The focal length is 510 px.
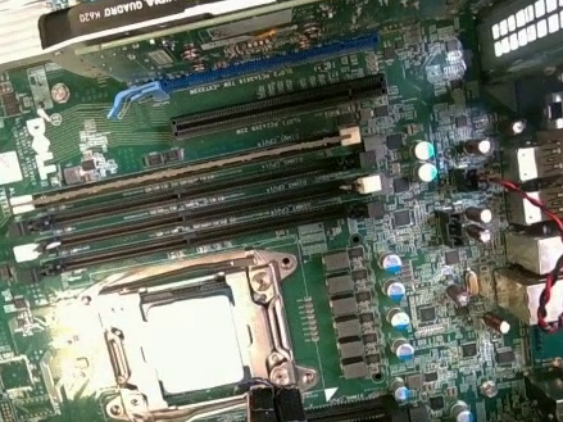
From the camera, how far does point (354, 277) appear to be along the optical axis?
22.9 cm

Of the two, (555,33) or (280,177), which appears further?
(280,177)

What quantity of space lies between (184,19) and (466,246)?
155 millimetres

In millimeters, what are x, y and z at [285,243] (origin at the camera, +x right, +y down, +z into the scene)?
(1, 15, 227)

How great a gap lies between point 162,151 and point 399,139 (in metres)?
0.10

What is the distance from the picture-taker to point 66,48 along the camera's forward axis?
14.9 centimetres

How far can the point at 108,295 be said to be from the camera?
0.22 meters

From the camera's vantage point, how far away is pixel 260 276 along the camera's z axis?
0.728ft

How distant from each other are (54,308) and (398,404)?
16.5 centimetres

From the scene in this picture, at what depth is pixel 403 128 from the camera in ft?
0.73

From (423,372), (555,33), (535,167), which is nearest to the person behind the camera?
(555,33)

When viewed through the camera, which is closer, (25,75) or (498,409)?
(25,75)

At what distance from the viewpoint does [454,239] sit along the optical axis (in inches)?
8.75

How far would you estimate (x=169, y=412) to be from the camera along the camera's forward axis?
0.23m

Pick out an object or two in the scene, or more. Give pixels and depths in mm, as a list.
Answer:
- cpu [194, 346]: 222 mm
- metal-framed socket [267, 321]: 224 mm

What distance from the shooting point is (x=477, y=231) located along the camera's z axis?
0.22m

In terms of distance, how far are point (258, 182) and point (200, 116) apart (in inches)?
1.46

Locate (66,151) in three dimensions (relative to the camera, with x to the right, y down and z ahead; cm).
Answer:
(-9.5, -2.6, 21.8)
